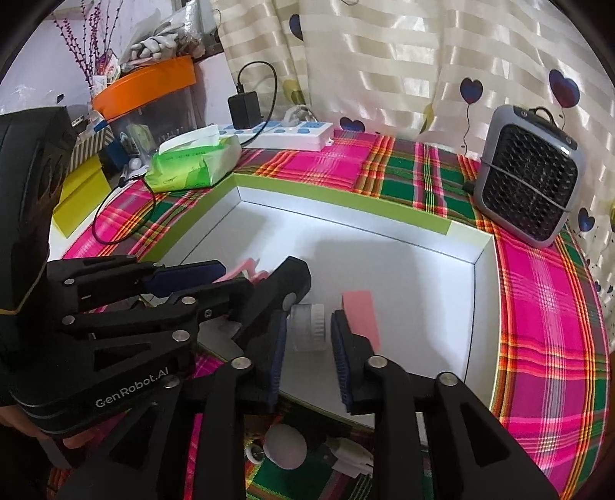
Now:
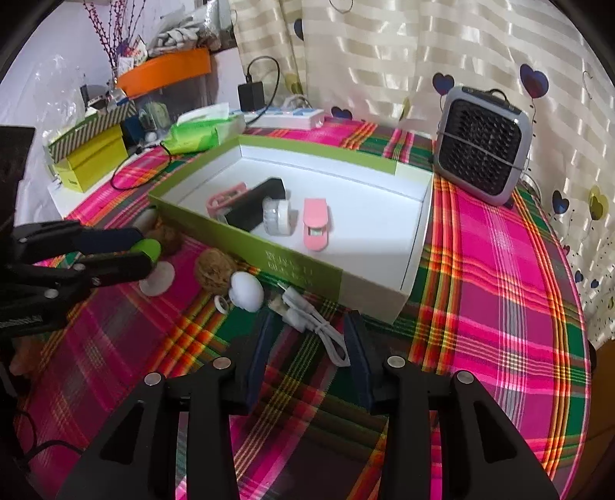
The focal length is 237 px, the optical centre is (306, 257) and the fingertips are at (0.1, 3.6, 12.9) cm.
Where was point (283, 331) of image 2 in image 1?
[332, 475]
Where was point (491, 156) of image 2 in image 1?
[542, 197]
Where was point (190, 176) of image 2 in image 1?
[182, 237]
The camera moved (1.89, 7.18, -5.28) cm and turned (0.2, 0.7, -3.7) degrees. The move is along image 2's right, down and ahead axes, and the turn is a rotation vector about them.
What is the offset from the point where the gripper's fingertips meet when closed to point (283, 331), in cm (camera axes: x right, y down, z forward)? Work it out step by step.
In image 1: (332, 475)
Lens distortion: too large to triangulate
Depth ≈ 13.7 cm
Right of the camera = (x - centre x) × depth / focal length = (283 - 306) × 13.7 / 237 = -1.3 cm
Down from the camera = (y - centre y) × depth / focal length = (331 - 257) × 13.7 / 237 = 4.3 cm
From the fingertips = (right, down, depth) - fingertips = (-1.3, 4.3, 13.7) - (0.1, 3.6, 12.9) = (-1.4, 0.7, 0.8) cm
Between the fingers? maybe
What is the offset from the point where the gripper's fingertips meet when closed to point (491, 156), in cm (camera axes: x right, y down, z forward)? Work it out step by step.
In image 1: (542, 197)
Lens distortion: too large to triangulate
Depth ≈ 18.9 cm
Right of the camera ≈ 21.1 cm
Down from the camera ≈ -11.5 cm
From the fingertips = (right, down, depth) - fingertips = (21.1, -11.5, 18.9) - (0.1, 3.6, 12.9) = (21.0, -15.1, 6.0) cm
Between the fingers? no
